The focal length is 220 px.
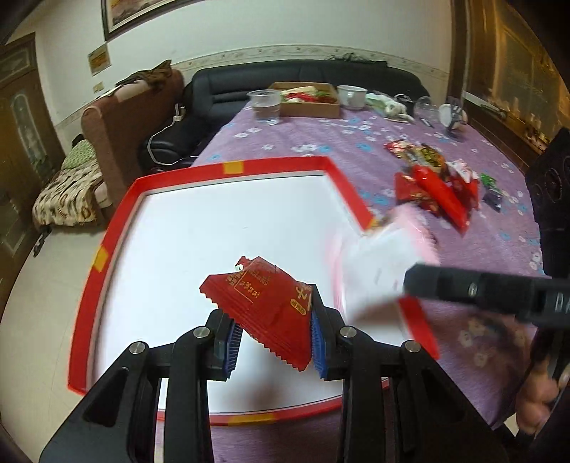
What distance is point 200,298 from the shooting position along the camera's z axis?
0.165 meters

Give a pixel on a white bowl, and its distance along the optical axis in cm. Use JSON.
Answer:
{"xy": [352, 95], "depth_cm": 47.9}

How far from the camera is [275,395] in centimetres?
11.4

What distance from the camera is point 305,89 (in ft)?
1.947

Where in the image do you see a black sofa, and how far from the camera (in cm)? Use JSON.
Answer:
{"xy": [306, 77], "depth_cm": 121.4}

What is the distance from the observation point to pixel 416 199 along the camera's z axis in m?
0.232

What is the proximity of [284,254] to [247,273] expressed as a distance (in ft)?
0.340

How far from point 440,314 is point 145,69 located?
2338 millimetres

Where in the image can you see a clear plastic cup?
(265,105)

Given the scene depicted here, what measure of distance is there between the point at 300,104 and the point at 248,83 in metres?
1.116

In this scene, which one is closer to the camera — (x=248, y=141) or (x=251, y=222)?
(x=251, y=222)

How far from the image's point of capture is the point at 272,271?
4.09 inches

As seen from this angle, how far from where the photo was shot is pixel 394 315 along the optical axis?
14.5 centimetres

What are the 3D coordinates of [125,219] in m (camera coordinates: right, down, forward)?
(-0.174, -0.017, 0.214)

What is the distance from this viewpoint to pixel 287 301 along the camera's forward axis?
0.310 ft

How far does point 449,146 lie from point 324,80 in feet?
3.870

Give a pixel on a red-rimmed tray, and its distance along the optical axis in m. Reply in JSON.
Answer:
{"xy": [228, 167], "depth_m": 0.265}

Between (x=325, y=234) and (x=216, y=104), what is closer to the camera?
(x=325, y=234)

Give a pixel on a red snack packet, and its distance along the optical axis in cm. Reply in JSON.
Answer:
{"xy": [262, 306], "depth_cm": 8.7}

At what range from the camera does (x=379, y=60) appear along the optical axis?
118.1 cm

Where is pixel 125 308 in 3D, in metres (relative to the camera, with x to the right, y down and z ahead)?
(-0.128, 0.065, 0.150)

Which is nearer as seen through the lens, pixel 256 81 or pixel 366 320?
pixel 366 320
